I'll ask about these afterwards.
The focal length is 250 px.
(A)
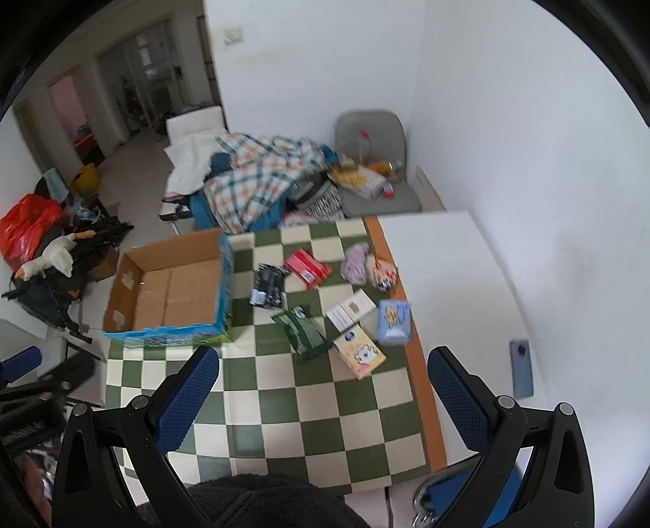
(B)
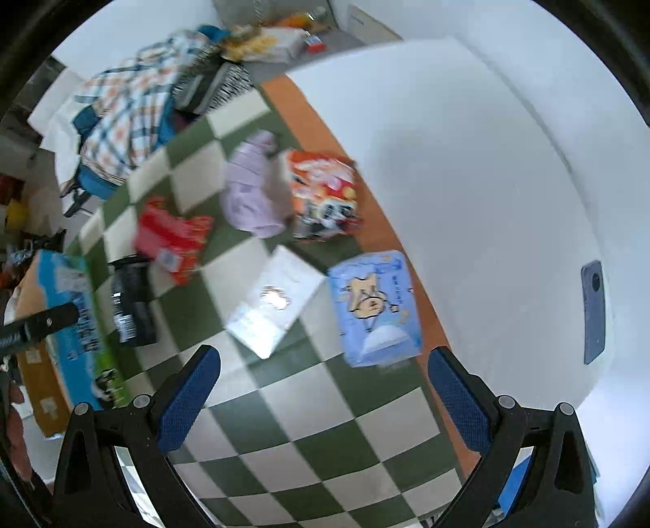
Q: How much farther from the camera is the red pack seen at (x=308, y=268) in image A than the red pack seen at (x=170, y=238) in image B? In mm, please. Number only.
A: 390
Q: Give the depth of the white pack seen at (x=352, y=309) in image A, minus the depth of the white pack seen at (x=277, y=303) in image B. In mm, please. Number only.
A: 342
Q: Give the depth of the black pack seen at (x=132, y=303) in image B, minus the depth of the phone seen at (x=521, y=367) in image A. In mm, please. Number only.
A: -236
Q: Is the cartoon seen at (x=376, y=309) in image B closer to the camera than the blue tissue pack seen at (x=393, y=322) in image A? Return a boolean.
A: true
